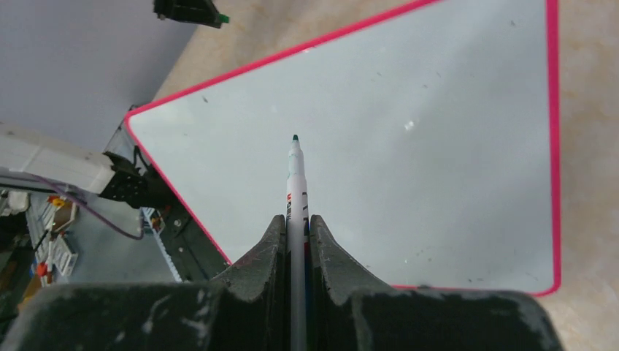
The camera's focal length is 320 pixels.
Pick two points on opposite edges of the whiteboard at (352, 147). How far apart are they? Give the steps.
True span ≈ 41.8 cm
Edge pixels: (142, 147), (558, 147)
Span in the image = 558 − 142 = 416 px
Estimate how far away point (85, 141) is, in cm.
81.6
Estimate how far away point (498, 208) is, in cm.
26.6
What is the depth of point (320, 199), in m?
0.337
